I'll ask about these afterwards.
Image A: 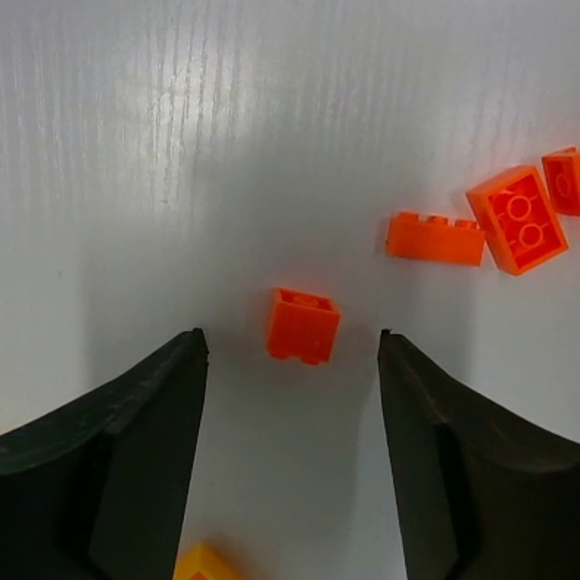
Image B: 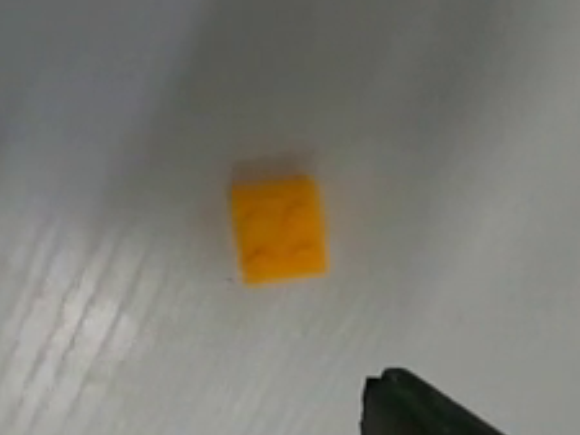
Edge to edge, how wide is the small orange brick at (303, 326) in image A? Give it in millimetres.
17 millimetres
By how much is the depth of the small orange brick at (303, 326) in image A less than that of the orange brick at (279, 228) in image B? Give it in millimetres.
44 millimetres
